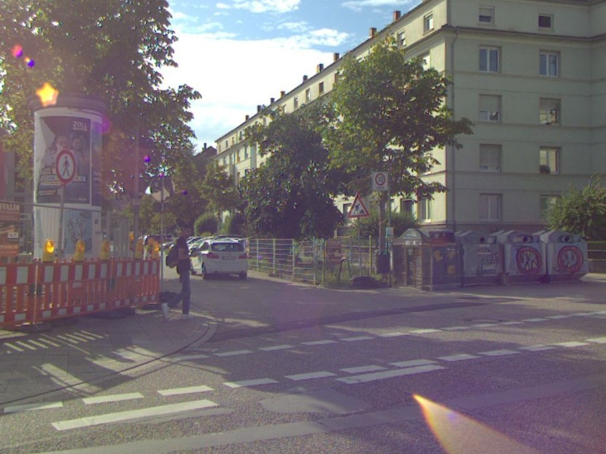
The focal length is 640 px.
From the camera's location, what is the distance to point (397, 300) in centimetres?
1464

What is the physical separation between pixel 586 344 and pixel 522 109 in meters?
36.4

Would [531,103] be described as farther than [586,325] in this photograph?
Yes

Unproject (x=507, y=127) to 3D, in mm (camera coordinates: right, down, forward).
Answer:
(12742, -6045, 42223)

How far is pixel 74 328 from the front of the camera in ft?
31.8

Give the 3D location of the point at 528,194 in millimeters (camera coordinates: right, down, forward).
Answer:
(14201, -1988, 42789)

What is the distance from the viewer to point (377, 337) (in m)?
9.12

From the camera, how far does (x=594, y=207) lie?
29603mm

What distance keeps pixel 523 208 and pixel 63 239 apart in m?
35.8

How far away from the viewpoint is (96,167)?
41.8 feet

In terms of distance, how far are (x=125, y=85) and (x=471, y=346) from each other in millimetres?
10423

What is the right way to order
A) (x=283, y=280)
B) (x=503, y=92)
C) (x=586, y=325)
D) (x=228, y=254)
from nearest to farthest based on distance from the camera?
(x=586, y=325), (x=283, y=280), (x=228, y=254), (x=503, y=92)

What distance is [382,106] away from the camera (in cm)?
2221

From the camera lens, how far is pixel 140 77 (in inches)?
556

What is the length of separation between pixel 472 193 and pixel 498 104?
5818 millimetres

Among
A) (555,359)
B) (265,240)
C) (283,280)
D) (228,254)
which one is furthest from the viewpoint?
(265,240)

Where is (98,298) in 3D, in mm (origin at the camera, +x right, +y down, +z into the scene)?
(-3798, 1282, 11492)

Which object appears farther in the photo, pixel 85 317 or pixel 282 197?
pixel 282 197

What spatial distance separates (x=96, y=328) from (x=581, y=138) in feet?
135

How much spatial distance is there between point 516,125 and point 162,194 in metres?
32.8

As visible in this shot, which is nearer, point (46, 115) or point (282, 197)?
point (46, 115)

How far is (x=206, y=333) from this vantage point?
956 cm

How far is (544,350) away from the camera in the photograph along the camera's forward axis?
27.3 ft
